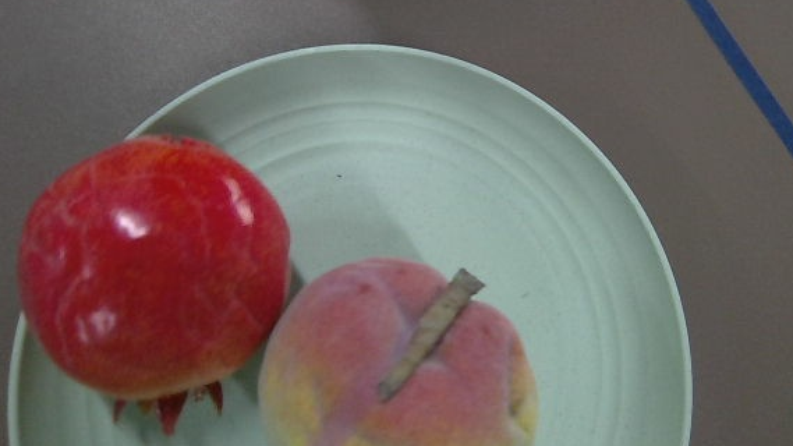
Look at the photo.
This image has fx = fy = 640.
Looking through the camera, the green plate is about 25.6 centimetres away.
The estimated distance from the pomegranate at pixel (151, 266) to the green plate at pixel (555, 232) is 15.4 centimetres.
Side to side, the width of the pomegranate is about 7.5 centimetres.
